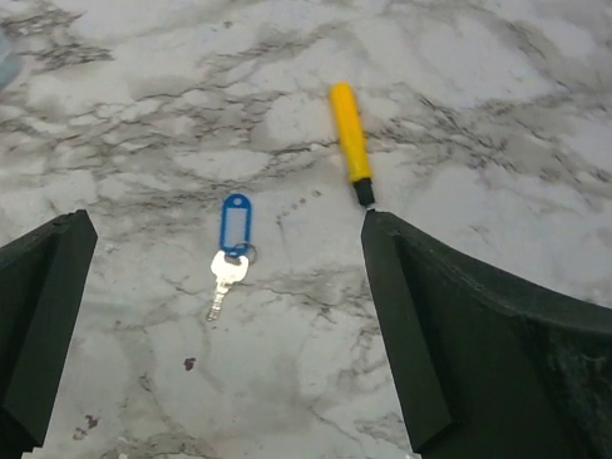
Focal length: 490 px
> relative to the yellow-handled screwdriver located at (350,139), is the blue tag located at (232,227) down or up in the photo
Down
> So in this frame, is the yellow-handled screwdriver located at (350,139) off to the left or the right of the gripper?
Right
> Pretend the robot grabs the yellow-handled screwdriver located at (350,139) and brings it to the blue tag located at (232,227). Does the gripper carry it left or right in the frame?
Left
